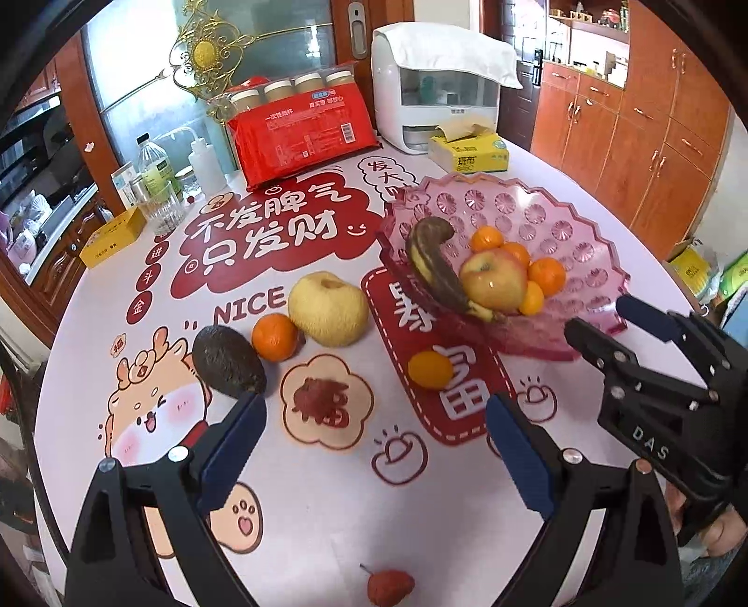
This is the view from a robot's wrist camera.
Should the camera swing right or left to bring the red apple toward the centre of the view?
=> right
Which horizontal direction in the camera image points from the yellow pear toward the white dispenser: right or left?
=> right
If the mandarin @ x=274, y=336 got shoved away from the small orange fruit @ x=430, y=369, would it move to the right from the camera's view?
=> no
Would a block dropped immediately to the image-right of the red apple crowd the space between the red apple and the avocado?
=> no
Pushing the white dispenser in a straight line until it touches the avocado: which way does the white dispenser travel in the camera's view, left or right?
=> left
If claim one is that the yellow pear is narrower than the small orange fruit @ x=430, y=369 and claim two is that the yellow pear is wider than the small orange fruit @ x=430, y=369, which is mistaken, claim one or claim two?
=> claim one
